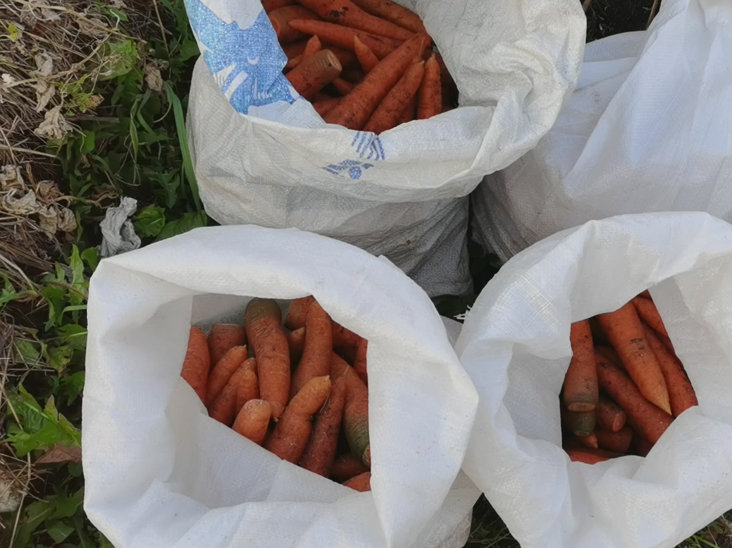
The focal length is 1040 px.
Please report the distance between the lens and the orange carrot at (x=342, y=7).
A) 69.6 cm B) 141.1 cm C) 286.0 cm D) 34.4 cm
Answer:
B
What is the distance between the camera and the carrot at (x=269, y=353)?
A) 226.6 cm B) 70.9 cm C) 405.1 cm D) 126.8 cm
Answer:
D
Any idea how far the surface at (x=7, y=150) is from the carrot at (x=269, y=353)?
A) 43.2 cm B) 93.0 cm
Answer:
A
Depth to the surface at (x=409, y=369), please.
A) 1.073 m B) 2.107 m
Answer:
A
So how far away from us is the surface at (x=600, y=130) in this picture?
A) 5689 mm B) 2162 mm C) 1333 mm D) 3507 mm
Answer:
C
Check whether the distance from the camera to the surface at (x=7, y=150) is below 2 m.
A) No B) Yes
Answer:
B
